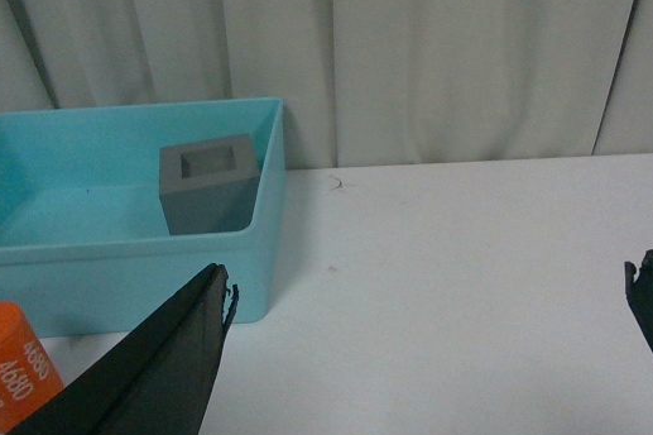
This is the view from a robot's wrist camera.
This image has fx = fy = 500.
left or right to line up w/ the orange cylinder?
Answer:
left
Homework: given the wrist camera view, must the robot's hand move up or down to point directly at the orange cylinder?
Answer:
down
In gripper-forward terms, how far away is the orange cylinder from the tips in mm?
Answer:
about 127 mm
